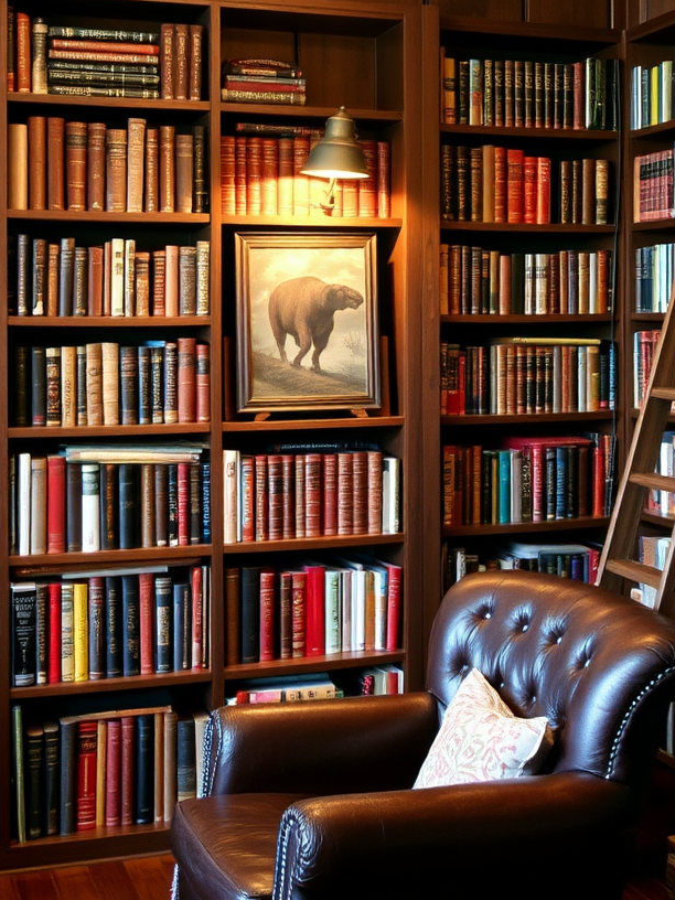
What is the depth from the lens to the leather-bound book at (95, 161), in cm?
381.4
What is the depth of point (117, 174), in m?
3.836
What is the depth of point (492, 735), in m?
2.680
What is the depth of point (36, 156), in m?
3.756
